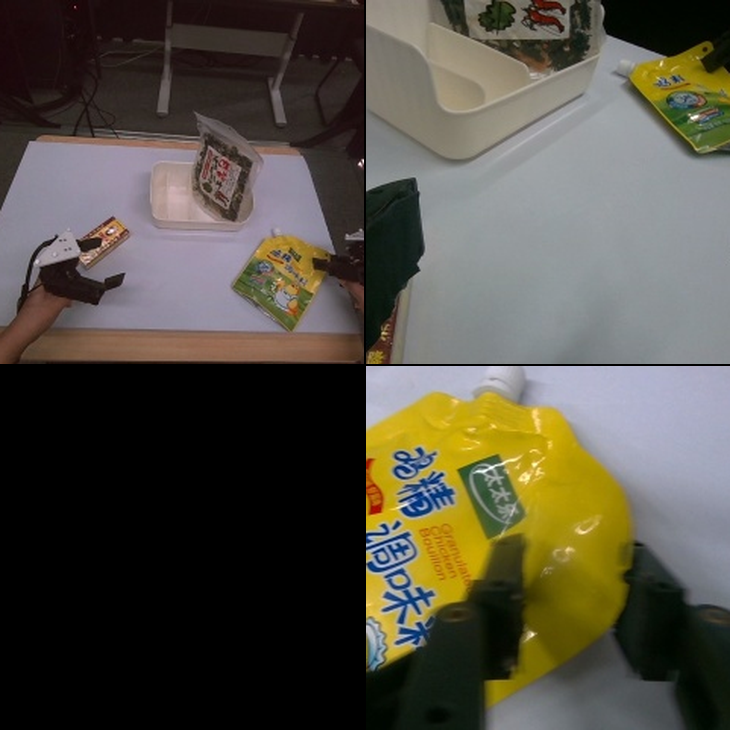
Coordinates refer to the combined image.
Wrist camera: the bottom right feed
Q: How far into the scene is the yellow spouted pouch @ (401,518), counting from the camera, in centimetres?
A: 12.9 centimetres
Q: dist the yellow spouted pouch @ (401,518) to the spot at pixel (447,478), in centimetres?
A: 2.4 centimetres
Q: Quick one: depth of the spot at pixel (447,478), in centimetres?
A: 13.6 centimetres
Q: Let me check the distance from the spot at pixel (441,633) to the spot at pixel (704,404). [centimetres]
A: 15.1 centimetres
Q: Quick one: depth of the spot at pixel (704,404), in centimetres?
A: 15.1 centimetres
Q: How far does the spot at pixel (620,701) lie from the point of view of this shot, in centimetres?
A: 11.6 centimetres
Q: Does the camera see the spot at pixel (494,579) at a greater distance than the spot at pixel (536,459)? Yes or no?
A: no
